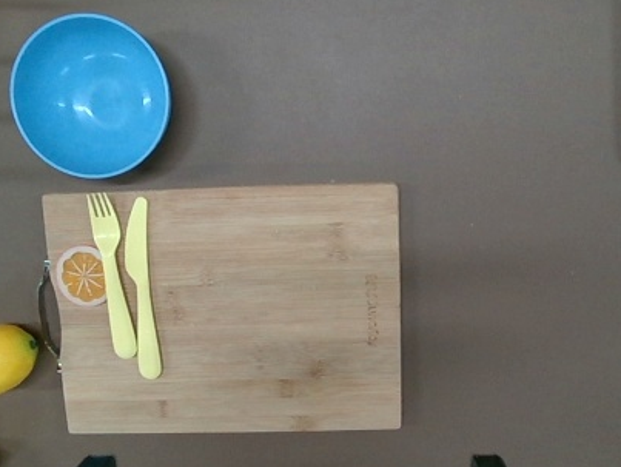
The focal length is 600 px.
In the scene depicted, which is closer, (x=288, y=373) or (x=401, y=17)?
(x=401, y=17)

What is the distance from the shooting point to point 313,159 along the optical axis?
551mm

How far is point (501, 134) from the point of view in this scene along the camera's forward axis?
538 mm

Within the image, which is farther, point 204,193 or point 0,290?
point 0,290

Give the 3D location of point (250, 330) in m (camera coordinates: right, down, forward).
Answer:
(-0.056, 0.092, 0.565)

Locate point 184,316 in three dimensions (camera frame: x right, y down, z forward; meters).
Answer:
(-0.119, 0.079, 0.567)

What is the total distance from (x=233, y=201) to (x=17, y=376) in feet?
0.849

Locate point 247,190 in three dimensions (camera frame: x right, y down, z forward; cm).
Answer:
(-5.7, -3.9, 54.6)

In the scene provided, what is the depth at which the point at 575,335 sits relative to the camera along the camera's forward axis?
0.558 meters

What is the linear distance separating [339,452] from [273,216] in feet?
0.803

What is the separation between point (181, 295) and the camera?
0.565 m

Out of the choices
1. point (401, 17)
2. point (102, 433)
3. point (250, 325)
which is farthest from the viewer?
point (102, 433)

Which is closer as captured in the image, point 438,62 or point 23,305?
point 438,62

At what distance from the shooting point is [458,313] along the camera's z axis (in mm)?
563

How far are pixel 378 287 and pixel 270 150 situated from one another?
6.33 inches

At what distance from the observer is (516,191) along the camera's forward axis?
544mm

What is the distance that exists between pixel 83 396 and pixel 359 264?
0.974ft

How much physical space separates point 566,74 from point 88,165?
1.421ft

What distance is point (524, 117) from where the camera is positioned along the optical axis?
1.754ft

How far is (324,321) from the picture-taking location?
0.558 m

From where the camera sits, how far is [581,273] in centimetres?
55.0

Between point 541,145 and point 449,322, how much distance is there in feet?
0.607

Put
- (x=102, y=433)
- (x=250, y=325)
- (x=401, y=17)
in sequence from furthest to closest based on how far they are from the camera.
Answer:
(x=102, y=433), (x=250, y=325), (x=401, y=17)
